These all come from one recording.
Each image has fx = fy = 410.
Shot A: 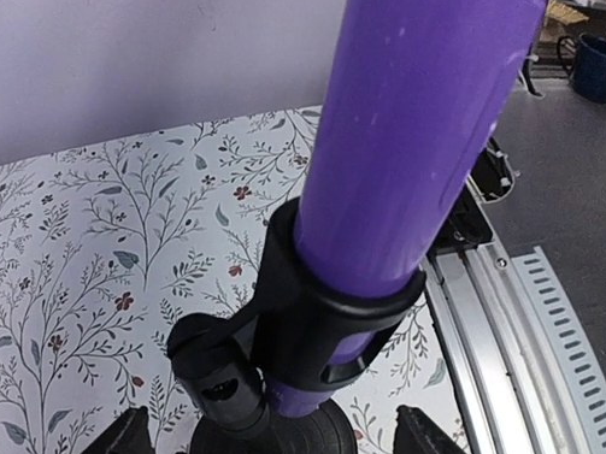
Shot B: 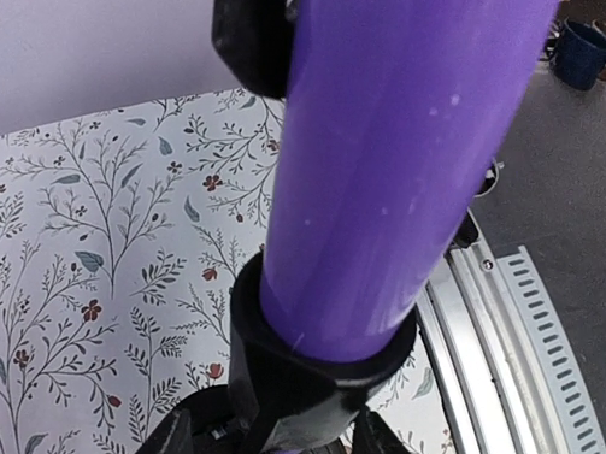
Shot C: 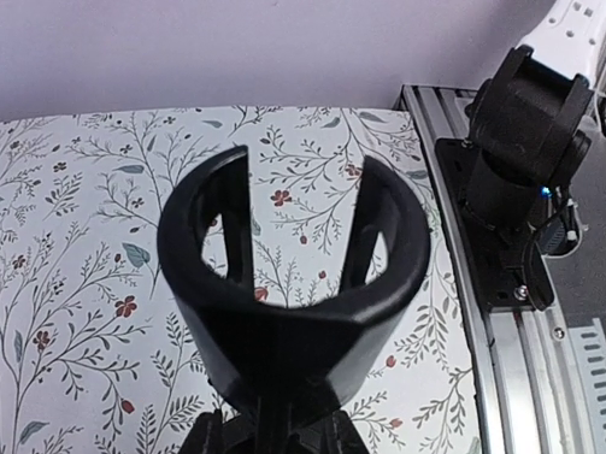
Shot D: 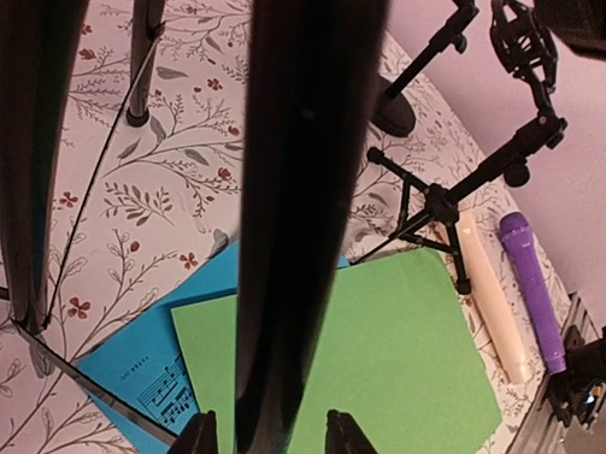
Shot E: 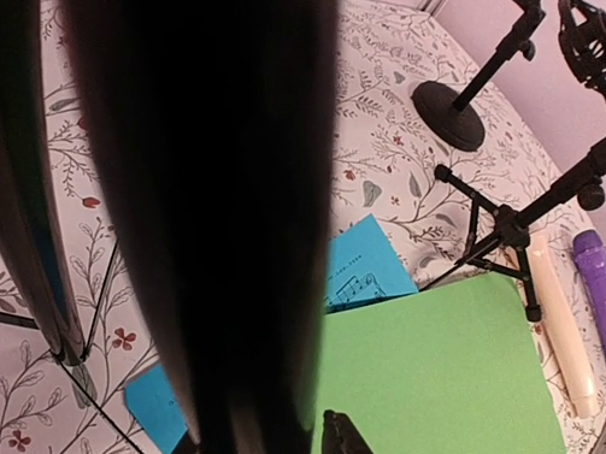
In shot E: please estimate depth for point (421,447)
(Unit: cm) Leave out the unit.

25.6

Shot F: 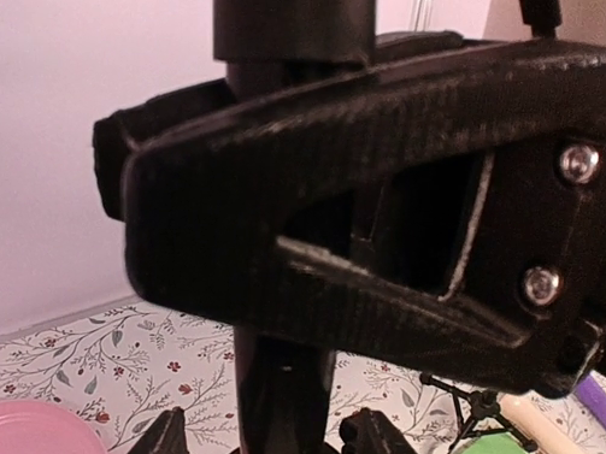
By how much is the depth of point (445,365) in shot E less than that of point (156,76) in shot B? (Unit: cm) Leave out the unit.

18.3

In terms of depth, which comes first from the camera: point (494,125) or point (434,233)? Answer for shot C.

point (494,125)

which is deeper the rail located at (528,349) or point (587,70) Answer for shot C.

rail located at (528,349)

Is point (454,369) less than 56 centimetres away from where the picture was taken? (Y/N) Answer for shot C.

Y

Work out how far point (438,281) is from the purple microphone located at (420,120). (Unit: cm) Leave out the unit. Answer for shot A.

29.9

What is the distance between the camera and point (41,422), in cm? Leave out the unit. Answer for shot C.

22.4

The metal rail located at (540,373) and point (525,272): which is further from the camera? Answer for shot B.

point (525,272)

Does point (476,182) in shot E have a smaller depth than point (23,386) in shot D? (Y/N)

N

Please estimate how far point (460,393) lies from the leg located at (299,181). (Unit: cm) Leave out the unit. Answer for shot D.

38.5

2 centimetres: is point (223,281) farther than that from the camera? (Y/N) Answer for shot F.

Y

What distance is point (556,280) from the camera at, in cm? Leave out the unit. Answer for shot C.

30.9

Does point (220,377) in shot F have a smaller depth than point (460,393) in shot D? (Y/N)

N

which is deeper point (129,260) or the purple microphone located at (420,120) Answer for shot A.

point (129,260)

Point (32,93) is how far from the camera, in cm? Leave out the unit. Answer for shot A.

47.6

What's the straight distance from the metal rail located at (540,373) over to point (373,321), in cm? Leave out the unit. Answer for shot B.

29.4

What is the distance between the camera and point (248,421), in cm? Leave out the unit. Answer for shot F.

7.2

